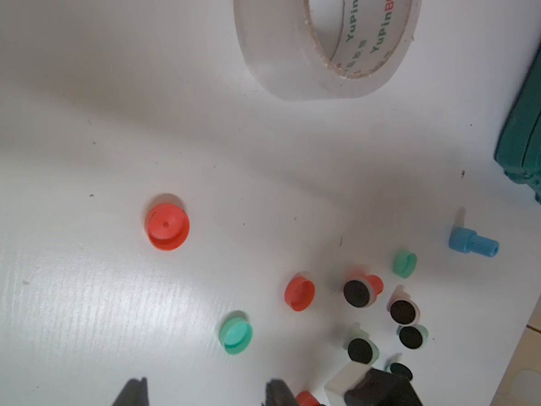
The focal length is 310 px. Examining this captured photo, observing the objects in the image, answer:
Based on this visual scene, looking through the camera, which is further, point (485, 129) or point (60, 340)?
point (485, 129)

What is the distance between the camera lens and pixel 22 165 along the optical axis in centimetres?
12.5

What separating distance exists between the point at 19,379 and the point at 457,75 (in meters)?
0.407

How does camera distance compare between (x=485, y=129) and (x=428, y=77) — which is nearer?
(x=428, y=77)

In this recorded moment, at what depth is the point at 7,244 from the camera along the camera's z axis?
126mm

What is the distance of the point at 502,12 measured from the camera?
13.61 inches

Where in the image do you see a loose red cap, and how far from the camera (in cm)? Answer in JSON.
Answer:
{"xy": [167, 227], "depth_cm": 17.5}

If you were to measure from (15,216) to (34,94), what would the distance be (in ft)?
0.180

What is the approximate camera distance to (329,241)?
10.68 inches

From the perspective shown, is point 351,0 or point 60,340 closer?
point 60,340

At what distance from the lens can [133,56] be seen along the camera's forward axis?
14.8 cm

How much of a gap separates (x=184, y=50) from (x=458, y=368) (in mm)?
579

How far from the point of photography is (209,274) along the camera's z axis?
204 mm

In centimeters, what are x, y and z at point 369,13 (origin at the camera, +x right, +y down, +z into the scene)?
(5.7, -10.9, 21.3)

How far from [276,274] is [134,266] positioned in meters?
0.114

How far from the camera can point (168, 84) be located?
0.162 m

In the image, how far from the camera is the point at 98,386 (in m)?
0.169

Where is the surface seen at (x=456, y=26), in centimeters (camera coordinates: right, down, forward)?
(15.1, -13.9, 30.8)
